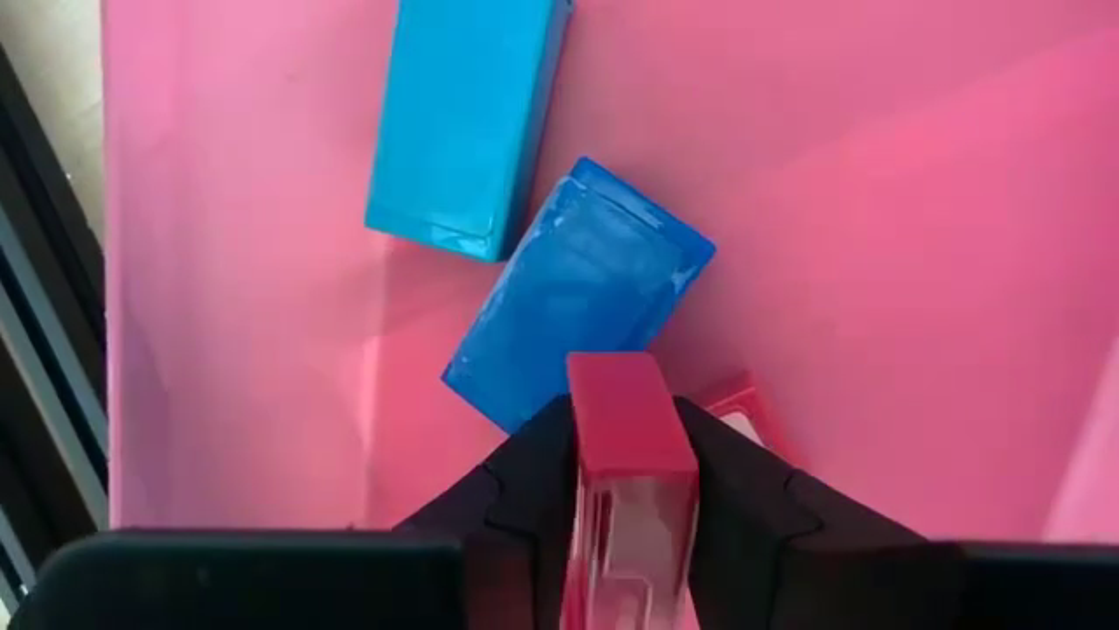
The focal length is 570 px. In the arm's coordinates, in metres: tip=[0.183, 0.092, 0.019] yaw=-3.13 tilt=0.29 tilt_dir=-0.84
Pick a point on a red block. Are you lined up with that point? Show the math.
Red block: pixel (621, 438)
Going straight down, the gripper lands at: (617, 419)
Gap right in the picture ~ 0.004 m
Gap up in the picture ~ 0.005 m, after correcting for the viewing angle (in raw pixels, the point is below the landing spot)
Picture right, in the arm's axes = (cos(yaw), sin(yaw)) = (cos(-3.13), sin(-3.13)) = (-1.000, -0.012)
Picture up, in the arm's axes = (-sin(yaw), cos(yaw)) = (0.012, -1.000)
Move = gap right * picture right + gap up * picture up = 0.004 * (-1.000, -0.012) + 0.005 * (0.012, -1.000) = (-0.004, -0.005) m
New position = tip + move = (0.183, 0.092) + (-0.004, -0.005) = (0.179, 0.087) m
Length of the move = sqrt((-0.004)**2 + (-0.005)**2) = 0.006 m
Lined up (within 0.02 m)? 0.006 < 0.02, so yes
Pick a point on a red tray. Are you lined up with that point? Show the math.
Red tray: pixel (875, 263)
Going straight down, the gripper lands at: (617, 419)
Gap right in the picture ~ 0.054 m
Gap up in the picture ~ 0.029 m
Picture right, in the arm's axes = (cos(yaw), sin(yaw)) = (cos(-3.13), sin(-3.13)) = (-1.000, -0.012)
Picture up, in the arm's axes = (-sin(yaw), cos(yaw)) = (0.012, -1.000)
Move = gap right * picture right + gap up * picture up = 0.054 * (-1.000, -0.012) + 0.029 * (0.012, -1.000) = (-0.054, -0.030) m
New position = tip + move = (0.183, 0.092) + (-0.054, -0.030) = (0.129, 0.062) m
Length of the move = sqrt((-0.054)**2 + (-0.030)**2) = 0.062 m
Lined up (within 0.02 m)? 0.062 >= 0.02, so no
